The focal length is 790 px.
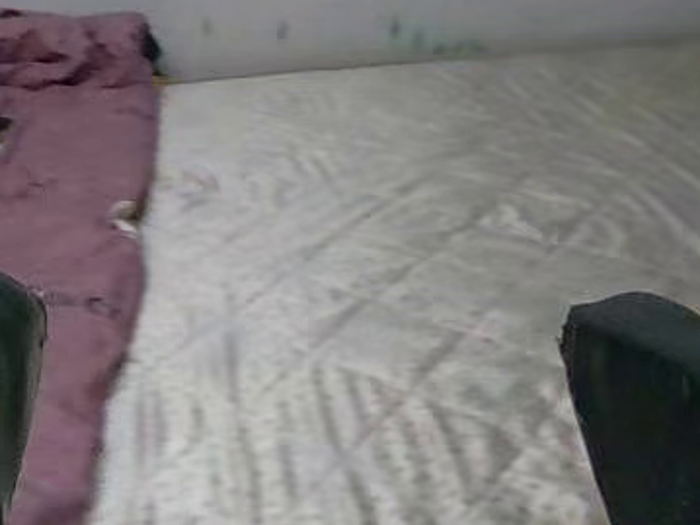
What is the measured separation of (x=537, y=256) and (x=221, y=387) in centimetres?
35.1

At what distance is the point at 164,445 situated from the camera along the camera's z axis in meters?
0.587

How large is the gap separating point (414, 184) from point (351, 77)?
15.43 inches

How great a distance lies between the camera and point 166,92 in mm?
1236

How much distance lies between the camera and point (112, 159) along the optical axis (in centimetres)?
95.3

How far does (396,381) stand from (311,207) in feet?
1.016

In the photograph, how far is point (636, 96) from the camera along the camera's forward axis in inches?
46.91

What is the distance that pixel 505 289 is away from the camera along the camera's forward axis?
768 mm

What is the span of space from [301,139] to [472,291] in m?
0.402

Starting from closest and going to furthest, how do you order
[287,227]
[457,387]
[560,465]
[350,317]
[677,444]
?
[677,444] → [560,465] → [457,387] → [350,317] → [287,227]

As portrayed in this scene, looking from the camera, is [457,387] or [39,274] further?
[39,274]

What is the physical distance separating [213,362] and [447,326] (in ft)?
0.679

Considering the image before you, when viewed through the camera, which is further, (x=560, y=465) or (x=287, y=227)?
(x=287, y=227)

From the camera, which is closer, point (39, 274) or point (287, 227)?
point (39, 274)

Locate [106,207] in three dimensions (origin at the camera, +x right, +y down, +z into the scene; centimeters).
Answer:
(-26.5, -5.9, 84.3)

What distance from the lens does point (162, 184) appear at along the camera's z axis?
0.959m

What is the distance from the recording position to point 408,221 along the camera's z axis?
879mm

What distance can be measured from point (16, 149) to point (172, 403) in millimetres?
520

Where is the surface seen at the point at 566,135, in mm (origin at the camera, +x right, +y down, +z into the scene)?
(273, -162, 1074)

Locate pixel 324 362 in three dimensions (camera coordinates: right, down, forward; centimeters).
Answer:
(-2.3, 8.4, 67.4)

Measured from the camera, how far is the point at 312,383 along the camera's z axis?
2.131 feet

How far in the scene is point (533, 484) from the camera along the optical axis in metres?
0.564

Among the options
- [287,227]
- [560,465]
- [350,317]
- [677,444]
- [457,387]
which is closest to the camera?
[677,444]
